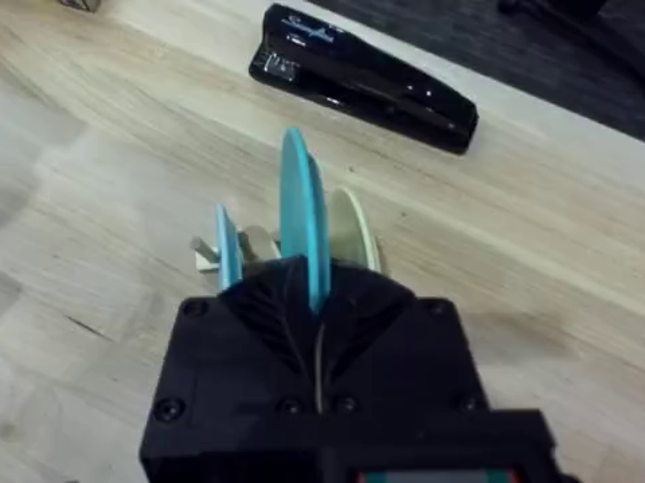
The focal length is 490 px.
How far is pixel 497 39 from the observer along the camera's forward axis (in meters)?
1.401

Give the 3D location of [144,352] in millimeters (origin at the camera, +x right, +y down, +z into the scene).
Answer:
(-127, 79, 351)

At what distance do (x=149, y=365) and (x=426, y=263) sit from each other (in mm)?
214

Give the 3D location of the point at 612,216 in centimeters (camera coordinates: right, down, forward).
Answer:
(22.1, -1.9, 38.0)

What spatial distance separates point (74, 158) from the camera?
38.1 cm

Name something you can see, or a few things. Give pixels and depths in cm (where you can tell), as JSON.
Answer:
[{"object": "turquoise plate", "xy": [304, 215]}, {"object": "cream plate", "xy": [356, 228], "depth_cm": 26.2}, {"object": "paler light-blue plate", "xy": [227, 248], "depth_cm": 25.0}, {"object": "black stapler", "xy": [364, 78], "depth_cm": 35.6}]

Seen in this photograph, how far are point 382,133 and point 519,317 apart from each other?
17.4cm

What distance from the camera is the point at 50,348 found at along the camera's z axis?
35.0cm

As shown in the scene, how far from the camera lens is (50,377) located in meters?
0.346

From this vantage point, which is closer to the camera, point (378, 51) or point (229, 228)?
point (229, 228)

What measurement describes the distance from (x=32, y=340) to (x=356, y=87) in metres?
0.301

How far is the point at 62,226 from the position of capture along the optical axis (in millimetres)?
369

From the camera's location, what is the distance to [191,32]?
408mm

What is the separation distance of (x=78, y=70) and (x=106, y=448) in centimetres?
29.5

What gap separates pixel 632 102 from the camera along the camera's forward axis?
53.58 inches

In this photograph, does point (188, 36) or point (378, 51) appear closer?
point (378, 51)

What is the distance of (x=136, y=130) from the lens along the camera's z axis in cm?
38.8
